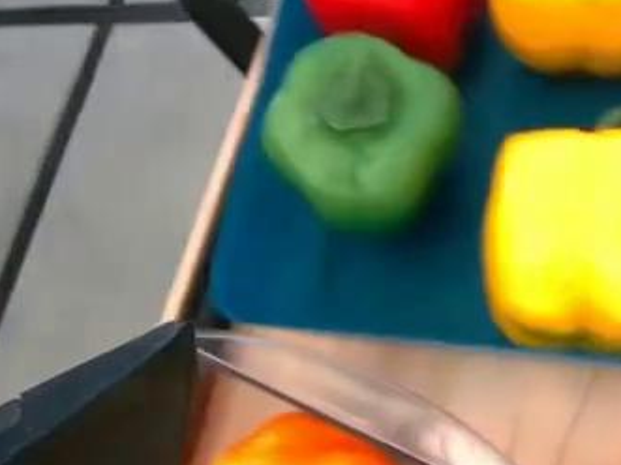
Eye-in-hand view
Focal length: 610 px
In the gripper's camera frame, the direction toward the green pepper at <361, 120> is up.
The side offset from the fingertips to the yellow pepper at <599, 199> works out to six centimetres to the right.
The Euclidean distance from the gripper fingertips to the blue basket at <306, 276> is seventeen centimetres.
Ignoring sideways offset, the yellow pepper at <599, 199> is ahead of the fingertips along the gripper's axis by nine centimetres.
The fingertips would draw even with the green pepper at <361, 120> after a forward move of thirteen centimetres.
